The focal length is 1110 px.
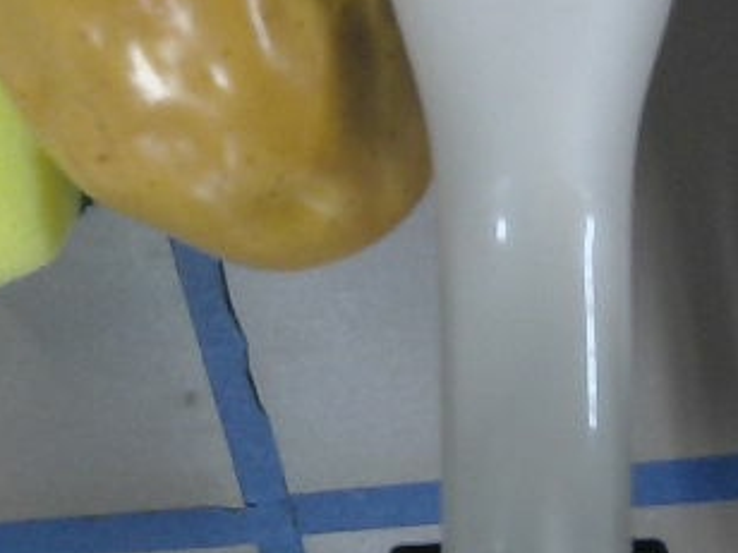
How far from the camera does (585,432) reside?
0.395 ft

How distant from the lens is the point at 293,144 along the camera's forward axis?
0.14 metres

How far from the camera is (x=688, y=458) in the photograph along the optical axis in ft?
0.68

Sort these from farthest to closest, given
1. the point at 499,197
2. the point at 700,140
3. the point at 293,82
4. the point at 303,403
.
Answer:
the point at 303,403, the point at 700,140, the point at 293,82, the point at 499,197

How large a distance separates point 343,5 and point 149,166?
0.03 m

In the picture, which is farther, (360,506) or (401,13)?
(360,506)

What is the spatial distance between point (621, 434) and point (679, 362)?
0.269 ft

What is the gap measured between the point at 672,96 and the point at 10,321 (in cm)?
13.4

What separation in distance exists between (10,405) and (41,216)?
0.205 ft

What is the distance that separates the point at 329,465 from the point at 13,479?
0.07m

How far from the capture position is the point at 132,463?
233 mm

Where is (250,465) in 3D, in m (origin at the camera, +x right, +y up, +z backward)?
(-0.023, -0.038, -0.227)

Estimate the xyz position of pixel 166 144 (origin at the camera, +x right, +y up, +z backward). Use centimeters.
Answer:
(-2.6, 1.7, -14.4)

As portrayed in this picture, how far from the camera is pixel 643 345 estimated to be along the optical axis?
0.20m

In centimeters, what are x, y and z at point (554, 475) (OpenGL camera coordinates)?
(2.0, -2.2, -12.1)

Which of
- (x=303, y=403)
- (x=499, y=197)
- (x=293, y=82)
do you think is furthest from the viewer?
(x=303, y=403)

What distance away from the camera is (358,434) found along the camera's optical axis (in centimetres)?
21.9

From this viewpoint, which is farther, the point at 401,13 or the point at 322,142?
the point at 322,142

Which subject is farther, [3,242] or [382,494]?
[382,494]

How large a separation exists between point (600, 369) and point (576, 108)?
0.03 metres

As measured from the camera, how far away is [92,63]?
0.467ft

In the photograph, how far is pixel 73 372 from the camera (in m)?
0.23

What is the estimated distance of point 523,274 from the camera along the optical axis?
11.8cm
